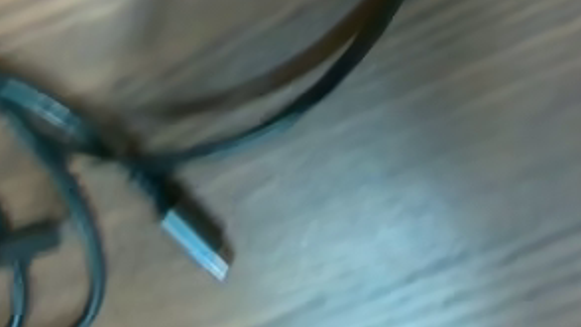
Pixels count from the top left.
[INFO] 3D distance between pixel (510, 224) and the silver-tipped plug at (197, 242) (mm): 95
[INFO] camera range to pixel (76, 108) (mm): 185
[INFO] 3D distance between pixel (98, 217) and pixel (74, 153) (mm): 23
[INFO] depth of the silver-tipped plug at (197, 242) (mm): 199
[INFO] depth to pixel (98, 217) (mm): 201
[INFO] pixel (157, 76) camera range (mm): 180
